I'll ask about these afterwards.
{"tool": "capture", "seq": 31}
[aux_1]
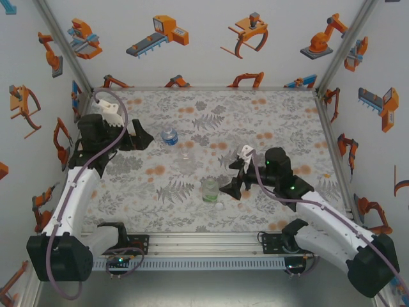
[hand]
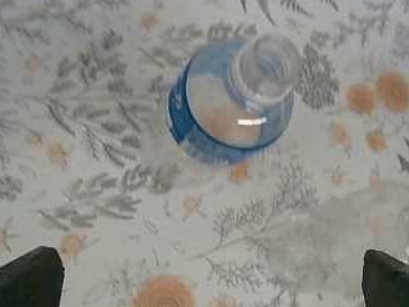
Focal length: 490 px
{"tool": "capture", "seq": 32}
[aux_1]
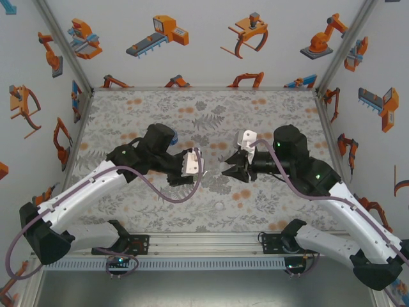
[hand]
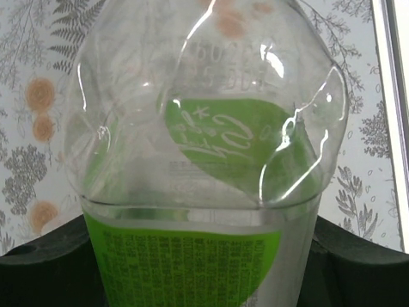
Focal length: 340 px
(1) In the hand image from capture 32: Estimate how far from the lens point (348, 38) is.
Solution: Somewhere near 32.4 cm.
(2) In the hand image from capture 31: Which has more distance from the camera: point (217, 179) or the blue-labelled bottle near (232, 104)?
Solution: That would be point (217, 179).
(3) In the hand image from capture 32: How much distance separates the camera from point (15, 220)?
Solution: Approximately 40.3 cm.
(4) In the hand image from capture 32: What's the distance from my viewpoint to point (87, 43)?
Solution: Roughly 36.6 cm from the viewpoint.
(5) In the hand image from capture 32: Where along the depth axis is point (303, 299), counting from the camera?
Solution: 8.2 cm.
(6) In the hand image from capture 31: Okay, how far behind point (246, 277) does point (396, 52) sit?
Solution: Around 11.3 cm deeper.
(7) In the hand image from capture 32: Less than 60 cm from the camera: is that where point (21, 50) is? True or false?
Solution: True.
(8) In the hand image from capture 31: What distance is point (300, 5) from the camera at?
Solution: It's about 44.8 cm away.
